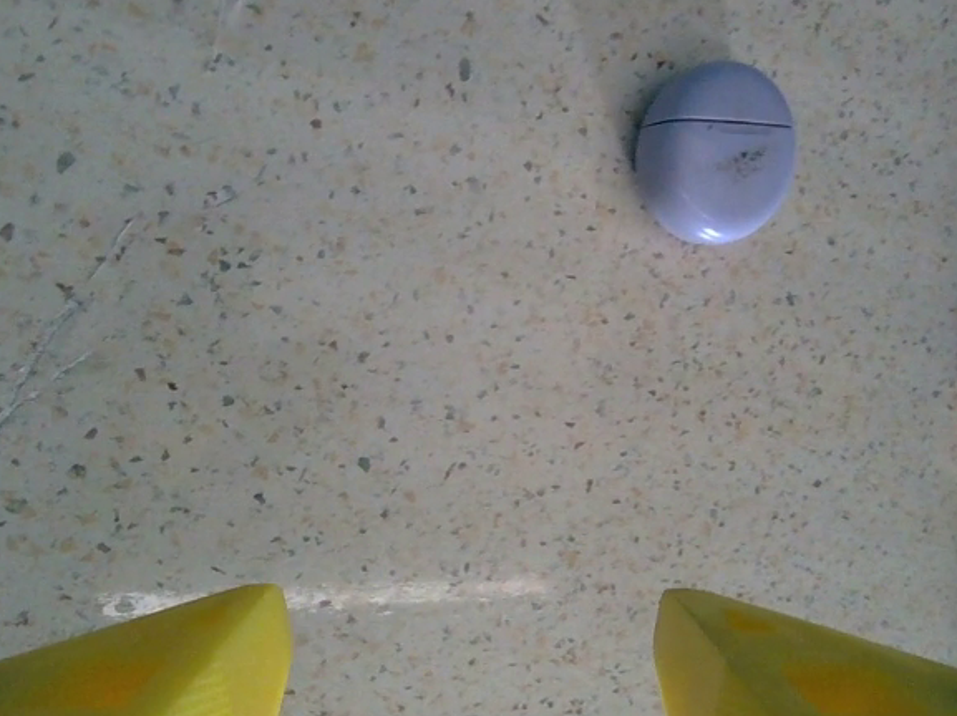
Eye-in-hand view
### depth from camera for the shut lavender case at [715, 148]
approx. 17.3 cm

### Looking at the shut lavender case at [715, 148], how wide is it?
approx. 4.7 cm

